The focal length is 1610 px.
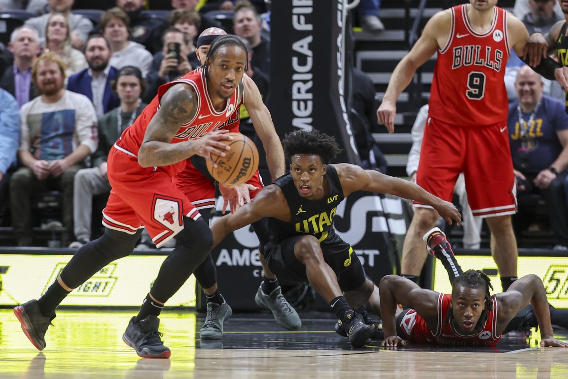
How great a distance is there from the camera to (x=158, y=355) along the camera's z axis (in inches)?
307

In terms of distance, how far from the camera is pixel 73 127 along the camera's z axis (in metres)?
15.7

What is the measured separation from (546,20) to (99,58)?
15.3 ft

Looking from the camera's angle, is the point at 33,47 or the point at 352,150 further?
the point at 33,47

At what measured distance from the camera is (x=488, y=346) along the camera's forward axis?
31.5 ft

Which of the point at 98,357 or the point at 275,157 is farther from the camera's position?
the point at 275,157

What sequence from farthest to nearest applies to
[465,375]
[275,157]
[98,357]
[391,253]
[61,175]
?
[61,175] → [391,253] → [275,157] → [98,357] → [465,375]

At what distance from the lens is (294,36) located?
43.4ft

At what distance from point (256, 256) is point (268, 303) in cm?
241

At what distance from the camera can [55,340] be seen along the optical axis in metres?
9.62

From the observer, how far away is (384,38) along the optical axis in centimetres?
1928

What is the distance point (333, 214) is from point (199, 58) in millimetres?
1332

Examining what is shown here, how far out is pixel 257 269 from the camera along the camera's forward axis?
13.3 meters

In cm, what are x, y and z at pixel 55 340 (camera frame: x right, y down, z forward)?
(-136, 90, 962)

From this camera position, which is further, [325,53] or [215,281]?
[325,53]

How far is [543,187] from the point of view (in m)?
14.3

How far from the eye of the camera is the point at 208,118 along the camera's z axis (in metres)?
8.33

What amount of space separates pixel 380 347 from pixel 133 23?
10.2 meters

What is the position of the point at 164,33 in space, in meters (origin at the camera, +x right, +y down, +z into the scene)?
(-1.26, -1.63, 16.89)

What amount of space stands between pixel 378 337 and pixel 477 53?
2094mm

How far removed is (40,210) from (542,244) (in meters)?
4.94

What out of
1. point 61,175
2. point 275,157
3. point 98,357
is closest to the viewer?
point 98,357

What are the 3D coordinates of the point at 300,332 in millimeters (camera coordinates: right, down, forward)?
(111, 967, 10937)
